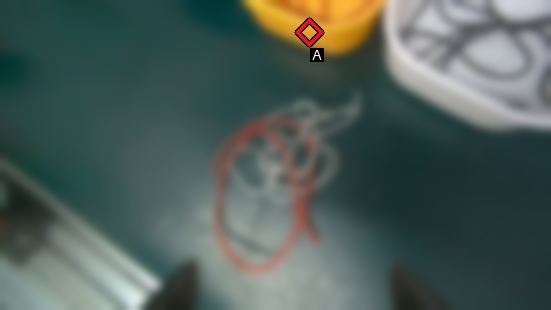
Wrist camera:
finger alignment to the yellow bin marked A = Right: 1.8 centimetres and up: 7.9 centimetres
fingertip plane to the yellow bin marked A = 18.3 centimetres
